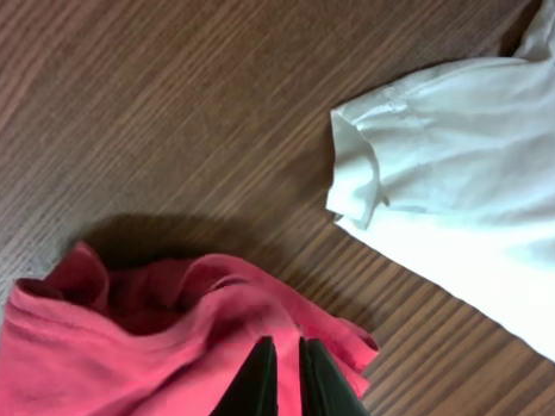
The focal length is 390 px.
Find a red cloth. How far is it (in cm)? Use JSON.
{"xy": [126, 343], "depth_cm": 13.4}
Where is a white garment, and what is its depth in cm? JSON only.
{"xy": [505, 166], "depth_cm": 15.2}
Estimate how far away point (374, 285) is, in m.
0.172
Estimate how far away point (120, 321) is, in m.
0.140
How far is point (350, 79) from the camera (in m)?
0.151
